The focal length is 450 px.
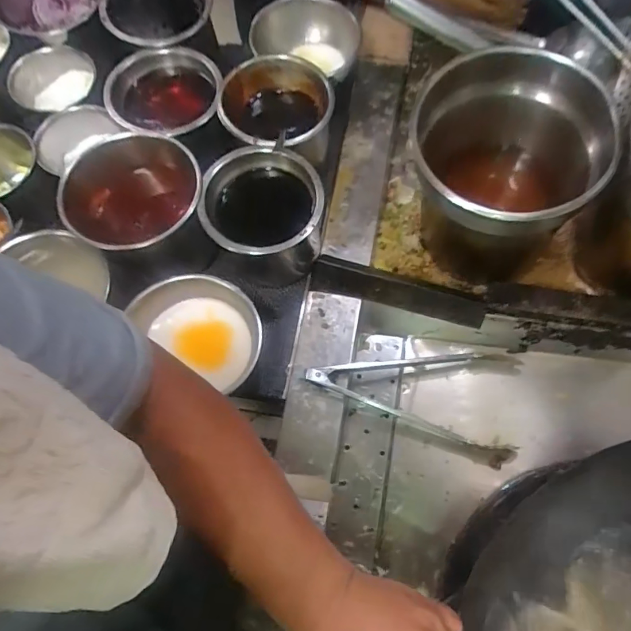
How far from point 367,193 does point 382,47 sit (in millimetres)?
407

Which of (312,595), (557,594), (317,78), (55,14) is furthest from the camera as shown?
(55,14)

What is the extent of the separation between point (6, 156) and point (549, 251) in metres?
0.80

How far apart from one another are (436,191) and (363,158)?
278 millimetres

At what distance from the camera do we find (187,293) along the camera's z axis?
63.5 cm

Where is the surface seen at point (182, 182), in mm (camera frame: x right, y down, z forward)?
(-186, -185, 720)

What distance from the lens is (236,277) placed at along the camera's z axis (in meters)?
0.67

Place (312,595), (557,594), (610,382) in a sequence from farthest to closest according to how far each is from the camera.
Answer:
(610,382) → (557,594) → (312,595)

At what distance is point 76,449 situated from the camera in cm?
20.0

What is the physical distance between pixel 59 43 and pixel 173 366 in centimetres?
69.6

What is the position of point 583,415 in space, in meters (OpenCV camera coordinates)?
(0.371, 0.139, 0.574)

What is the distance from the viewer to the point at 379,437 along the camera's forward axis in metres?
0.60

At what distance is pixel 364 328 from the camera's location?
66.0 cm

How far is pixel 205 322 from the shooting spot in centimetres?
64.1

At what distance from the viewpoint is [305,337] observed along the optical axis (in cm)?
65.3

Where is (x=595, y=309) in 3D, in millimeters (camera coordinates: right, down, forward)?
(390, -8, 594)

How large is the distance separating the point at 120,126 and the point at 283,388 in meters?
0.43

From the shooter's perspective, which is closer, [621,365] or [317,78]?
[621,365]

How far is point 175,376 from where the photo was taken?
33.5 cm

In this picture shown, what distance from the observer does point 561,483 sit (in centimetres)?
40.6

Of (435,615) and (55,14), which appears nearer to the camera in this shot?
(435,615)

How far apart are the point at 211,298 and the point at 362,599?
43.1 cm
